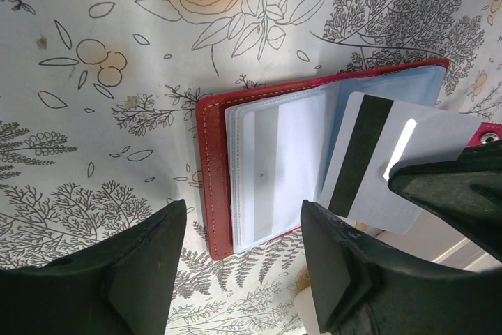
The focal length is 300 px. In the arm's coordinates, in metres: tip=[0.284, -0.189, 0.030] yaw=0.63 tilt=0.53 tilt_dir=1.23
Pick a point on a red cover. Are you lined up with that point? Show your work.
Red cover: pixel (212, 105)
Going straight down, the gripper lands at: (237, 197)
Offset right in the picture ≈ -0.009 m
Offset up in the picture ≈ 0.051 m
Picture right, in the arm's axes = (cos(yaw), sin(yaw)) = (cos(0.63), sin(0.63)) = (0.808, 0.589)
Picture up, in the arm's axes = (-sin(yaw), cos(yaw)) = (-0.589, 0.808)
Move = offset right * picture right + offset up * picture up = -0.009 * (0.808, 0.589) + 0.051 * (-0.589, 0.808) = (-0.037, 0.036) m
Goal = tip + move = (0.284, -0.189) + (-0.037, 0.036) = (0.247, -0.153) m
Distance to move = sqrt((-0.037)^2 + 0.036^2) = 0.052 m
Lined up (within 0.02 m)? 0.052 >= 0.02, so no
